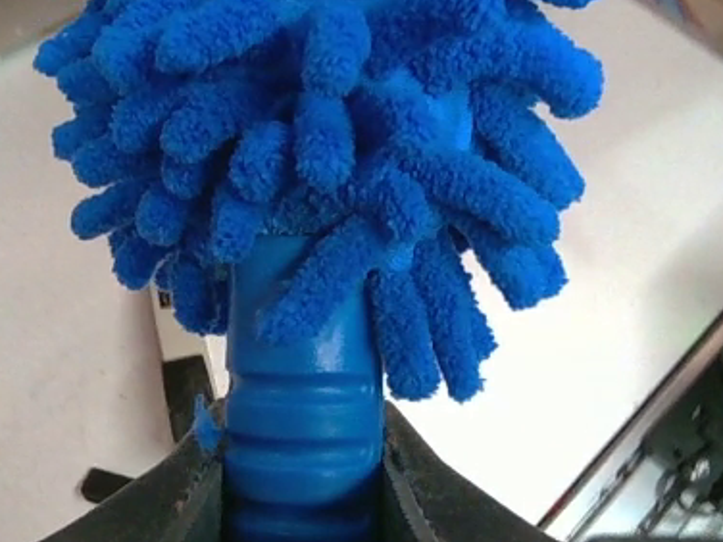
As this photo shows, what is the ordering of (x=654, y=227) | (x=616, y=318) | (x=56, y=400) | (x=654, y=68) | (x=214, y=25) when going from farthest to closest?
(x=654, y=68) → (x=654, y=227) → (x=616, y=318) → (x=56, y=400) → (x=214, y=25)

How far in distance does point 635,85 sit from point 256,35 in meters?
0.614

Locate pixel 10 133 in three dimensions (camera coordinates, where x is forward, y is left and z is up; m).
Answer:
(0.561, 0.266, 0.104)

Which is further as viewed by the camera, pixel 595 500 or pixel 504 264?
pixel 595 500

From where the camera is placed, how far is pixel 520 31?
106mm

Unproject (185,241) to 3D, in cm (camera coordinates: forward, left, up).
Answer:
(11.7, 2.8, 0.5)

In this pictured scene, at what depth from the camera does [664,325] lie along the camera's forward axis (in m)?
0.545

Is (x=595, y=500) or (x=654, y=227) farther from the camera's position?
(x=654, y=227)

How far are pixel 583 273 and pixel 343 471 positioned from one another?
47.8 cm

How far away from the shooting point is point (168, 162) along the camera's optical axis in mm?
109

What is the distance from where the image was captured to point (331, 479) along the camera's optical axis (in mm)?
108

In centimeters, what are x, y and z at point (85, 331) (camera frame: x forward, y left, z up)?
(49.2, 18.5, -4.0)

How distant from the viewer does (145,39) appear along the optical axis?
0.105 metres

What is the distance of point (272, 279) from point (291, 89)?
0.089 ft

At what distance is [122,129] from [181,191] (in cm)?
1.2

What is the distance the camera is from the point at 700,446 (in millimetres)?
492

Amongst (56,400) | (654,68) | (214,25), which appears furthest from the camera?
(654,68)

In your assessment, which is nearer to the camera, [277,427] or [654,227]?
[277,427]

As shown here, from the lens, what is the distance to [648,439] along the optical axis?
1.624 ft

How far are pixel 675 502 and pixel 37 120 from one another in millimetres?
526

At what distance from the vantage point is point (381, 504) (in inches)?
4.22

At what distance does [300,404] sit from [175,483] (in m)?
0.021

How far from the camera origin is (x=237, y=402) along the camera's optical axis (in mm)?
112
